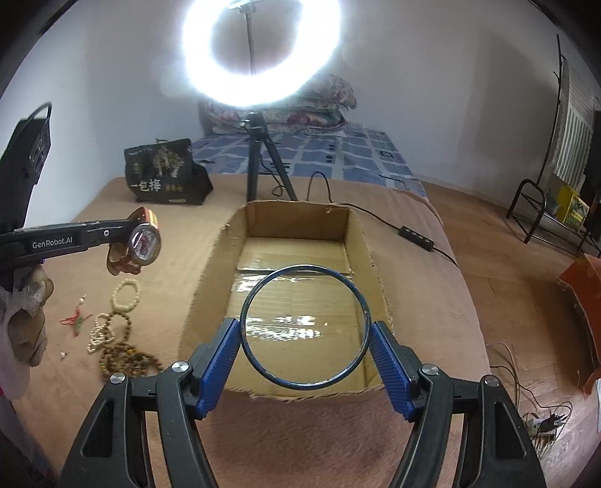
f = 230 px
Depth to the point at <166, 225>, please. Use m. Around 0.397 meters.
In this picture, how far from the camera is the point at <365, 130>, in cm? Looks like 123.8 centimeters.
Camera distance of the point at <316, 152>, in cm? It's about 78.1 centimeters away.
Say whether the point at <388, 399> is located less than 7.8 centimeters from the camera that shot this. no
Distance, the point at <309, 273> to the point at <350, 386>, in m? My estimate is 0.157 meters.
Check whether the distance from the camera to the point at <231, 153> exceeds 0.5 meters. yes
